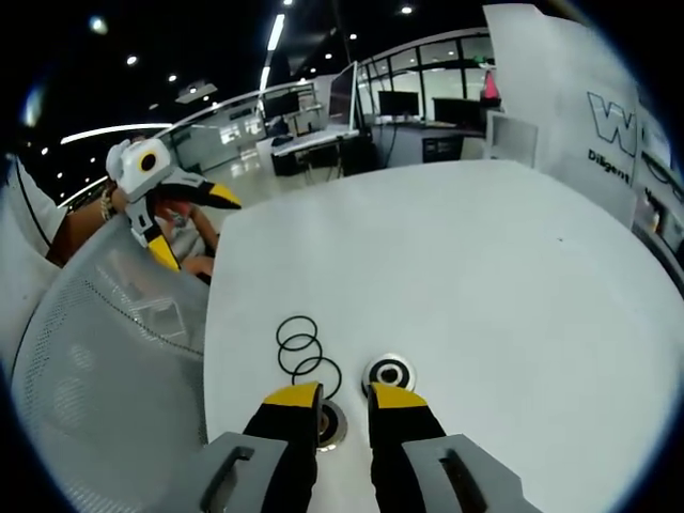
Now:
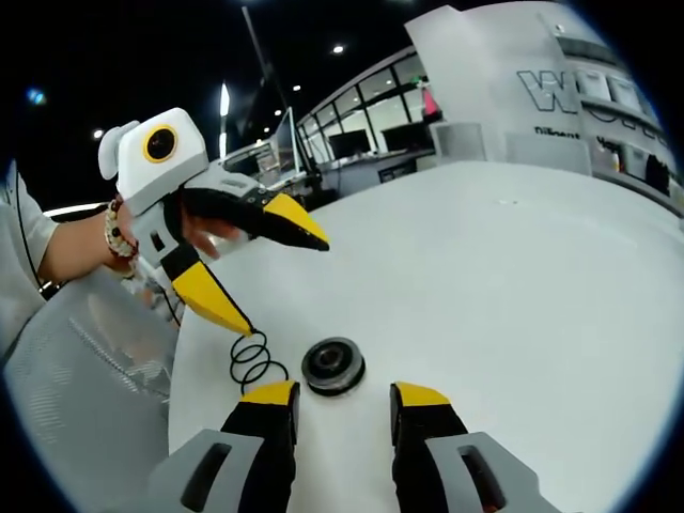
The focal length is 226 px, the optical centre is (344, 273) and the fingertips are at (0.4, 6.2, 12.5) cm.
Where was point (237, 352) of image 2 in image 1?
[285, 337]
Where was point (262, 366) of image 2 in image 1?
[314, 360]
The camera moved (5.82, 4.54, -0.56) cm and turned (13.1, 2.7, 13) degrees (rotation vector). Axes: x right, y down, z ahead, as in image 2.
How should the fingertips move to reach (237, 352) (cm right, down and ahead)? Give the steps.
Match in image 1: (285, 337)
Lens distortion: too large to triangulate
Estimated depth ≈ 19.9 cm
Right of the camera ≈ -10.7 cm
Down from the camera ≈ 7.9 cm
From the fingertips = (right, down, depth) - fingertips = (-10.7, 7.9, 19.9) - (0.4, 6.2, 12.5) = (-11.1, 1.7, 7.4) cm
Would the fingertips close on that exact spot? no
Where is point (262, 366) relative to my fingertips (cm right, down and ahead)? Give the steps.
Match in image 1: (314, 360)
Lens distortion: large, but it mostly cancels out here
Without the rotation = (314, 360) rotated by (-13.1, -2.7, -13) degrees = (328, 433)
Disparity in y = 433 - 366 = 67 px
Pixels from centre = 433 - 273 = 160 px
Depth = (focal length · move down - pixels from centre · move ahead) / disparity = (226 · 4.54 - 160 · (-0.56)) / 67 = (1026.04 - (-89.6)) / 67 = 1115.64 / 67 = 16.7 cm
Right of the camera ≈ -6.8 cm
Down from the camera ≈ 7.7 cm
From the fingertips = (right, down, depth) - fingertips = (-6.8, 7.7, 16.7) - (0.4, 6.2, 12.5) = (-7.2, 1.5, 4.2) cm
Would the fingertips close on that exact spot? no
